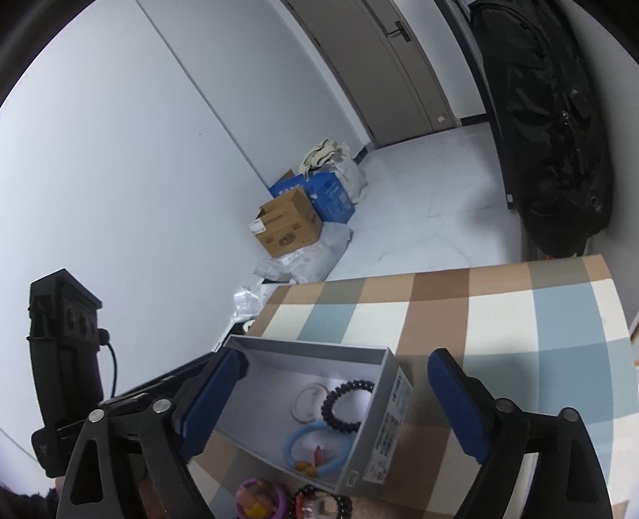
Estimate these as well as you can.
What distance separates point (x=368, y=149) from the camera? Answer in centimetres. 238.5 centimetres or so.
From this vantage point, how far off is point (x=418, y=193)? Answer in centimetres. Its depth is about 129.3 centimetres.
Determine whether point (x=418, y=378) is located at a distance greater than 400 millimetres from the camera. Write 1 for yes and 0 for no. 0
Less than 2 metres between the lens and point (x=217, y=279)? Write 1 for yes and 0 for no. 1
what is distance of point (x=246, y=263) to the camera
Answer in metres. I'd say 1.219 metres.
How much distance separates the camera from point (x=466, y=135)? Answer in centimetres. It's about 162.5 centimetres away.
